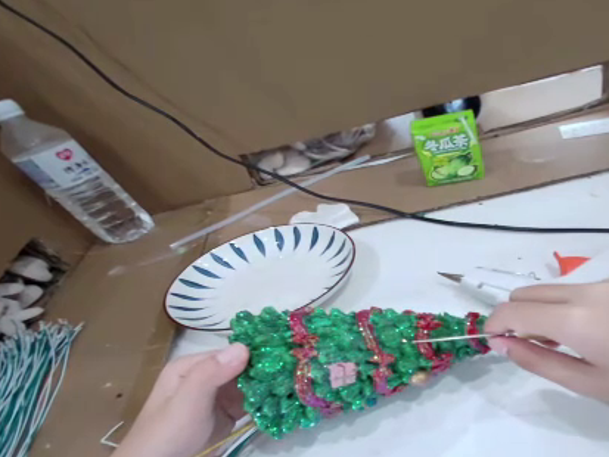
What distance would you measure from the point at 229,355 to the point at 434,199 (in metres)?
0.339

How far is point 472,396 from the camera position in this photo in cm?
25.2

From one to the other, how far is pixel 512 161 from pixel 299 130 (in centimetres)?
27.5

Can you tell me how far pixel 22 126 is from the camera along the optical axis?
0.578m

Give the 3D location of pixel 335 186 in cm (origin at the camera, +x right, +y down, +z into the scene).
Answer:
(4.3, -6.6, 59.8)

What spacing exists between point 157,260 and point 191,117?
222 mm

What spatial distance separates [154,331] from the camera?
428 mm

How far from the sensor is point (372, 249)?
446 mm

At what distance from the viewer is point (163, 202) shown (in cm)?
70.3

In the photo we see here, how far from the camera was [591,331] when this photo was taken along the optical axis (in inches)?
6.54

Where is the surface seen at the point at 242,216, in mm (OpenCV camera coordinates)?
(-69, -15, 604)

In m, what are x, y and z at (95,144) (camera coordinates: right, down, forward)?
(-0.242, -0.125, 0.655)

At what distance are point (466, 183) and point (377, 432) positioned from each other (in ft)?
1.178

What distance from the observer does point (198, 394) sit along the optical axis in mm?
222

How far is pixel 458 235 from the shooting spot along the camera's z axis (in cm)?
41.6

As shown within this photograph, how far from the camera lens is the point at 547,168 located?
0.471m
